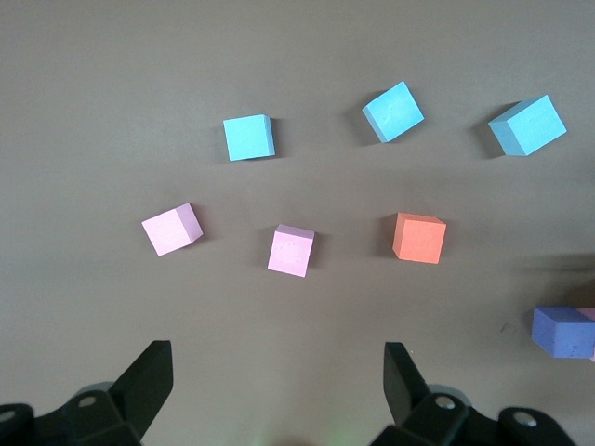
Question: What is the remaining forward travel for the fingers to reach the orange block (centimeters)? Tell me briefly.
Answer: Around 37.4 cm to go.

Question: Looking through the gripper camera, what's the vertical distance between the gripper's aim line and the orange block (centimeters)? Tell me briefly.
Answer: Should be 1.3 cm up.

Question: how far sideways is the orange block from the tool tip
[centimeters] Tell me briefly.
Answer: From here, 18.8 cm to the right.

